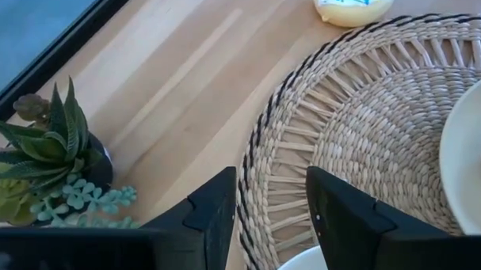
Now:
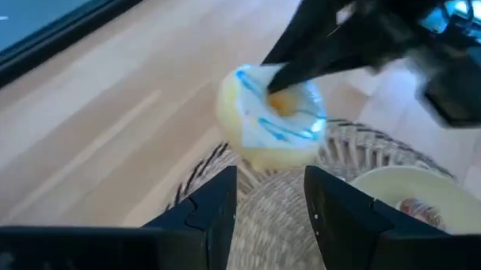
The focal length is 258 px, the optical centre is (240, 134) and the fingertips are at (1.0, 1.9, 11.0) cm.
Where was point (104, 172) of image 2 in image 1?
[200, 86]
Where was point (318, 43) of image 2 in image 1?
out of view
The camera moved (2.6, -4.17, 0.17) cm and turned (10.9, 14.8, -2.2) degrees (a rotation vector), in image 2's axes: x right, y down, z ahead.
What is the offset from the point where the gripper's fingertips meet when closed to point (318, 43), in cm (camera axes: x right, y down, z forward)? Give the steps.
In image 1: out of view, so can't triangulate
Depth by eye ≈ 15.9 cm
Right of the camera = (x − centre x) × depth ÷ focal length = (318 − 240) × 15.9 ÷ 258 = 4.8 cm
Down from the camera = (y − centre y) × depth ÷ focal length = (43 − 134) × 15.9 ÷ 258 = -5.6 cm
Offset = (right, down, depth) − fingertips = (4.8, -5.6, 15.9) − (1.0, 1.9, 11.0) = (3.8, -7.5, 4.9) cm
If I closed now, would that point be between the fingertips? no
